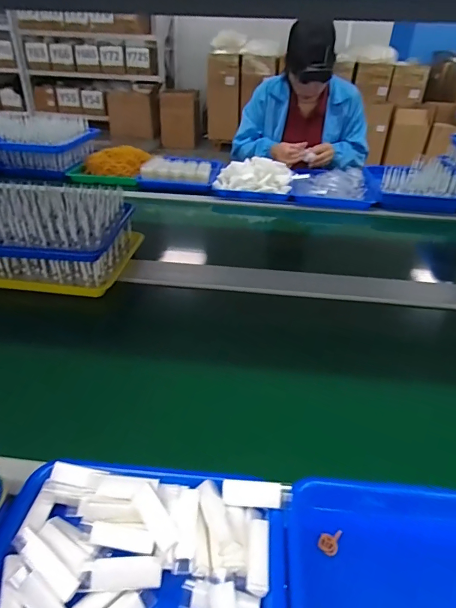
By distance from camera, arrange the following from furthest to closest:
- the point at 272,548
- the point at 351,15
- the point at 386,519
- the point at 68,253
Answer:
1. the point at 351,15
2. the point at 68,253
3. the point at 386,519
4. the point at 272,548

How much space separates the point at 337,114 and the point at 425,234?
564 mm

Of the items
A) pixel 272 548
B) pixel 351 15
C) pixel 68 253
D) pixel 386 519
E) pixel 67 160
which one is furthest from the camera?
pixel 67 160

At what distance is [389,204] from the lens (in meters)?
1.128

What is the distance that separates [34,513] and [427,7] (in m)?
1.493

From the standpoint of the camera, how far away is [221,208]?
122.5cm

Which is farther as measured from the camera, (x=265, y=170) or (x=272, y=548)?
(x=265, y=170)

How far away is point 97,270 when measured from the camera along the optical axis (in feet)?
2.372

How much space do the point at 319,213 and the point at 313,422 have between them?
69.6cm

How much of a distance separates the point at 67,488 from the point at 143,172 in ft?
3.361

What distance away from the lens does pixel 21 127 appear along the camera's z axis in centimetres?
139.9

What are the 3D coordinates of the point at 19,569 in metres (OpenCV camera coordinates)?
(-0.167, 0.212, 0.317)

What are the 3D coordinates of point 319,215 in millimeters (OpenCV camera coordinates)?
(282, -274, 1223)

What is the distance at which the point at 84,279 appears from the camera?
73.6cm

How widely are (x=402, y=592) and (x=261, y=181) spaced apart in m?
1.036

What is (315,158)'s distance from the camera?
135.5 cm

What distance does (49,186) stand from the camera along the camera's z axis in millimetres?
824

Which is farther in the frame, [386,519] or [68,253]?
[68,253]

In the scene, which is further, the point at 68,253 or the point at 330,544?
the point at 68,253

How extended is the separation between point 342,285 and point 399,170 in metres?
0.506

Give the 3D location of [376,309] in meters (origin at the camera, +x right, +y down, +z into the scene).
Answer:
(0.279, 0.010, 0.743)

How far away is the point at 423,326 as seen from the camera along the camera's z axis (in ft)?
2.367

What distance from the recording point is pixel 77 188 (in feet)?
2.658
